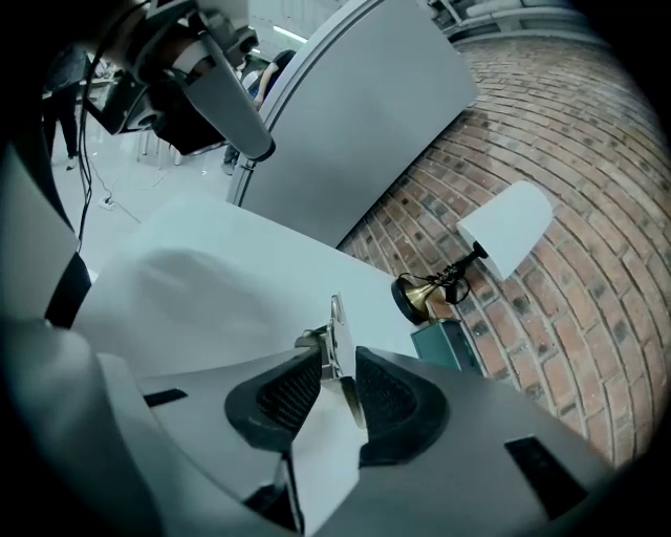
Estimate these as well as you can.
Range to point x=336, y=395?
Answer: 5.8 inches
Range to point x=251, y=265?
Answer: 7.4 inches
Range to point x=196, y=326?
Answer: 4.4 inches
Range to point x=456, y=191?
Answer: 16.6 inches
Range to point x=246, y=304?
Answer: 6.1 inches
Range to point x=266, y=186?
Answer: 20.4 inches
